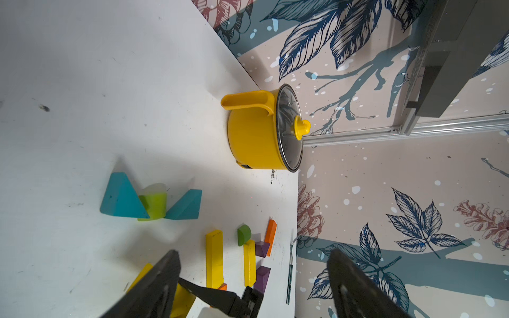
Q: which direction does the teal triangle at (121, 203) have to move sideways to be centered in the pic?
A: Right
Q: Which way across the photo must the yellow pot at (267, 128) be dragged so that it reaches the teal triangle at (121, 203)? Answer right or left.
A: Left
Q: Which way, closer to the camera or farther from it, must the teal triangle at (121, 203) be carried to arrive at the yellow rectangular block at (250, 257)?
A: Farther
